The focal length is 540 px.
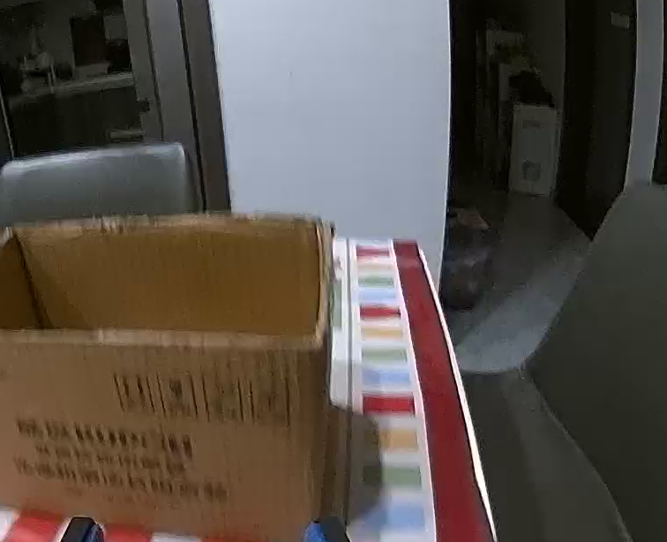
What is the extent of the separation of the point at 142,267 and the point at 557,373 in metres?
0.645

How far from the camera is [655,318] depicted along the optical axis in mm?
598

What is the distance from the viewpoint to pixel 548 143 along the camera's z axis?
10.924 ft

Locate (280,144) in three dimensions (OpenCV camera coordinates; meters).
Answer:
(-0.131, -0.341, 1.437)

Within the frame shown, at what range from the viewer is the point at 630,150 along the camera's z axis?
93.52 inches

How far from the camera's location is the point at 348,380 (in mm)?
448

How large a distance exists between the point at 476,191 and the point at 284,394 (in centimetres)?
343.3

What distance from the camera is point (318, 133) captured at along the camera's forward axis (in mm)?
1423

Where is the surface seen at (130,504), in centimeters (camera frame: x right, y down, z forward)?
(-11.6, 13.5, 27.8)

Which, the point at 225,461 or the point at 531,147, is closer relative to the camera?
the point at 225,461

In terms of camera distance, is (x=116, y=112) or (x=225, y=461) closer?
(x=225, y=461)

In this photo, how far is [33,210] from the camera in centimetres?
81.6

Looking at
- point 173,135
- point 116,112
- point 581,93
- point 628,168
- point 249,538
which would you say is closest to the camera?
point 249,538

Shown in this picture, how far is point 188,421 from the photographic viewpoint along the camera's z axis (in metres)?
0.242

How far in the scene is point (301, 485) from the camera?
25.9cm

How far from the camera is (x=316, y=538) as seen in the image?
106mm

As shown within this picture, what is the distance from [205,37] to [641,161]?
2018mm

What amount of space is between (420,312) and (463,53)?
12.118 ft

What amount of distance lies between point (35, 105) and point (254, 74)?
2631 millimetres

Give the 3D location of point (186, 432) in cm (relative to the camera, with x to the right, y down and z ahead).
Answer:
(-7.0, 7.7, 24.6)

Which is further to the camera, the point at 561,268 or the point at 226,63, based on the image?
the point at 561,268

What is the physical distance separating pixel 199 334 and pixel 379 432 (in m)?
0.152

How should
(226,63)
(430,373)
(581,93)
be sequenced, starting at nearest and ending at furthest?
(430,373)
(226,63)
(581,93)
